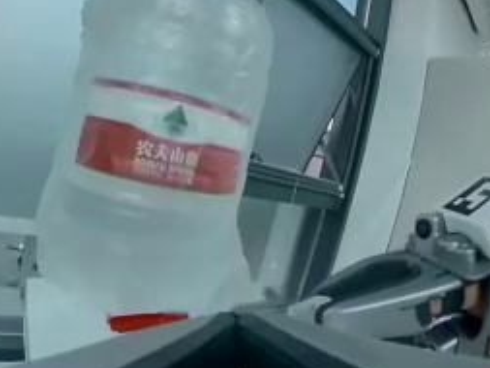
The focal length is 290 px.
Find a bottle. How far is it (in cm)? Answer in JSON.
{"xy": [138, 214], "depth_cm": 29.7}
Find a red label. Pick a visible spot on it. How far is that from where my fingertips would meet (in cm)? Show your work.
Where the fingertips would meet: at (255, 307), depth: about 11.0 cm
Red label: at (115, 148), depth: about 28.9 cm
Forward = object depth - fingertip depth = 28.9 - 11.0 = 17.9 cm
Right of the fingertips: about -13.2 cm
Down from the fingertips: about -8.0 cm
Straight-line distance = sqrt(forward^2 + right^2 + down^2) = sqrt(17.9^2 + (-13.2)^2 + (-8.0)^2) = 23.6 cm
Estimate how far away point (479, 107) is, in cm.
104.6
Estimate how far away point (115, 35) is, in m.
0.288
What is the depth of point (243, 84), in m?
0.338
